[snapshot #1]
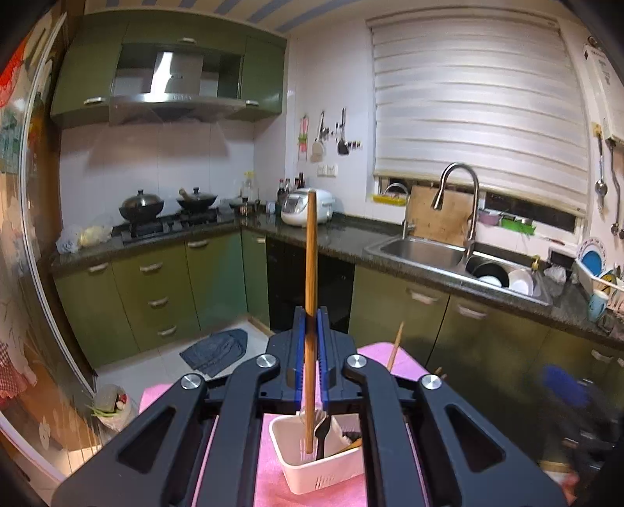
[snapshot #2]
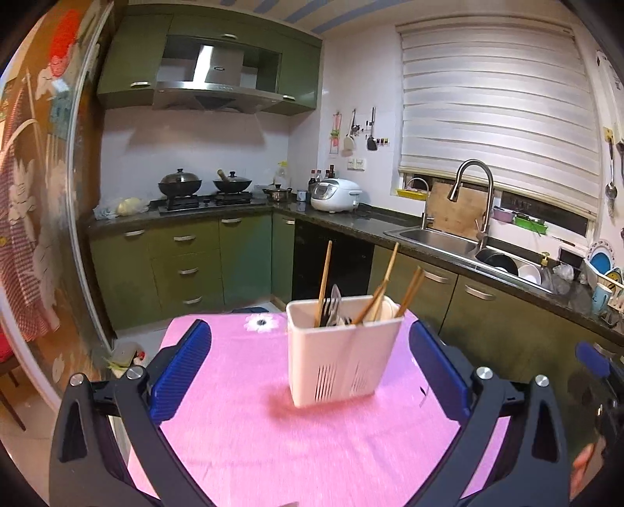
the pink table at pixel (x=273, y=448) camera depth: 23 centimetres.
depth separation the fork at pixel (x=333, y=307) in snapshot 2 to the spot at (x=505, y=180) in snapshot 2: 65 centimetres.
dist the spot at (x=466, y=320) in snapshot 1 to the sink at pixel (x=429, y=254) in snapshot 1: 39 centimetres.
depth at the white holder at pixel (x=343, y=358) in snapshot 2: 28 centimetres.
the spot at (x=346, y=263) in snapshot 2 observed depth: 120 centimetres.
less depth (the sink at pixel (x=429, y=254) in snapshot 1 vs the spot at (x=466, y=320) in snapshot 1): The spot at (x=466, y=320) in snapshot 1.
